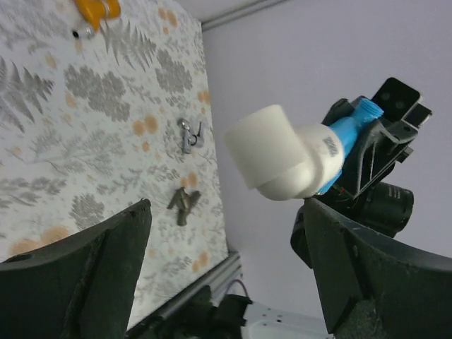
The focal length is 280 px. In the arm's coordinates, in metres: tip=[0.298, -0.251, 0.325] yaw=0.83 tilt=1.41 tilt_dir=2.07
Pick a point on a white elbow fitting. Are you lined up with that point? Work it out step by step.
White elbow fitting: at (279, 152)
Going straight down, the gripper lands at: (226, 206)
Error right in the image ≈ -0.018 m, ignoring height (the point only appears right of the landing spot because of the viewpoint)
Error up in the image ≈ 0.018 m
Image right, in the arm's axes = (cos(yaw), sin(yaw)) = (cos(0.83), sin(0.83)) = (0.675, 0.738)
Image up, in the arm's axes = (-sin(yaw), cos(yaw)) = (-0.738, 0.675)
Move = error right * image right + error up * image up = -0.018 * (0.675, 0.738) + 0.018 * (-0.738, 0.675) = (-0.025, -0.001) m
New position = tip + move = (0.298, -0.251) + (-0.025, -0.001) = (0.273, -0.252) m
Length of the move = sqrt((-0.025)^2 + (-0.001)^2) = 0.025 m
Lined up (within 0.02 m)? 0.025 >= 0.02, so no
